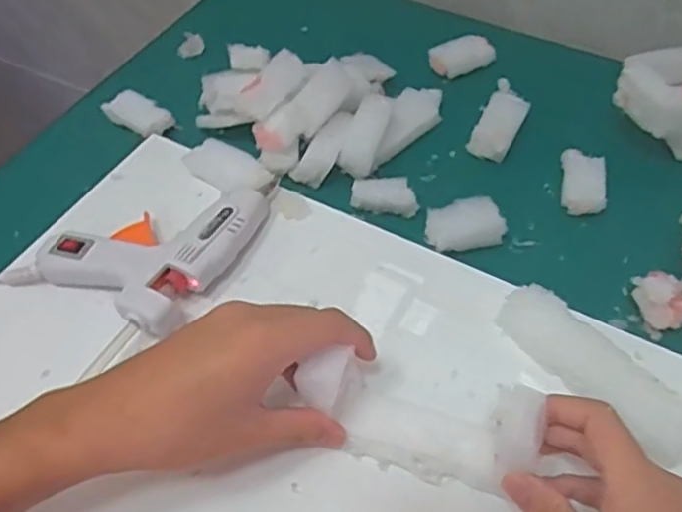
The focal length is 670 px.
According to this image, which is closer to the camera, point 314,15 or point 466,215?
point 466,215

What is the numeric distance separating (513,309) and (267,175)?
0.648 feet

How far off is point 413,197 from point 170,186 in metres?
0.178

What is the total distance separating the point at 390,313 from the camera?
0.434m

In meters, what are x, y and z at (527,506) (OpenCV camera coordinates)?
(0.089, 0.119, 0.317)

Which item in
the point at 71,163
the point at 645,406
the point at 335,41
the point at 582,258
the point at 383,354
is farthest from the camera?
the point at 335,41

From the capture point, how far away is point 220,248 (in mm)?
435

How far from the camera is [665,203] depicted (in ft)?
1.559

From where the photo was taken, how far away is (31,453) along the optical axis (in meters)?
0.290

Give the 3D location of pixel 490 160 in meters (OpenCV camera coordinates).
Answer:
(0.116, -0.074, 0.517)

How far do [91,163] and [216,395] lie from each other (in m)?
0.294

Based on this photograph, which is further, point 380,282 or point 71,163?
point 71,163

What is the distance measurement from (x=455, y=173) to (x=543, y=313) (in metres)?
0.148

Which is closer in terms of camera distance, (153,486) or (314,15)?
(153,486)

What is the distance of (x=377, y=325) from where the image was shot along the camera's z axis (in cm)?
42.7

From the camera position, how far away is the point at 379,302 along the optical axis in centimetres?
43.9

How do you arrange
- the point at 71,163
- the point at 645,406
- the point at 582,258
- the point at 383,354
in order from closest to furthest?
the point at 645,406 < the point at 383,354 < the point at 582,258 < the point at 71,163

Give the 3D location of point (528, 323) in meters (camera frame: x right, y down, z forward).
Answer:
(0.115, 0.042, 0.407)

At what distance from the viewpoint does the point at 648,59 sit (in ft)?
1.641

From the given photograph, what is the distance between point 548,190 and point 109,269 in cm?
31.3

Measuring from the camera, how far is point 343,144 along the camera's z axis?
0.494 metres

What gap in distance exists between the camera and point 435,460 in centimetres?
35.9

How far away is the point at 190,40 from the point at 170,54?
0.025 metres
